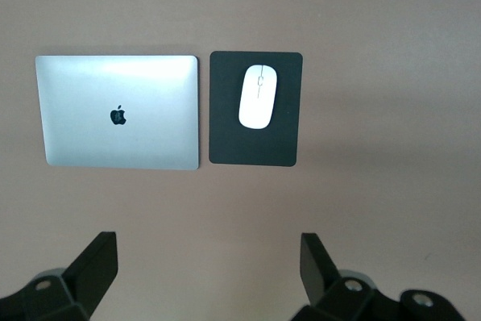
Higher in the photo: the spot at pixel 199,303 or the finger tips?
The finger tips are higher in the photo.
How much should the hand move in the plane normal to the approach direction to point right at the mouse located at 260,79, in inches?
Shift 2.6 inches to the right and 4.6 inches up.
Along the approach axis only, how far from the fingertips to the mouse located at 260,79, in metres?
Close to 0.390 metres.
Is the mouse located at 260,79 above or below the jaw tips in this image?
In the image, the mouse located at 260,79 is above the jaw tips.
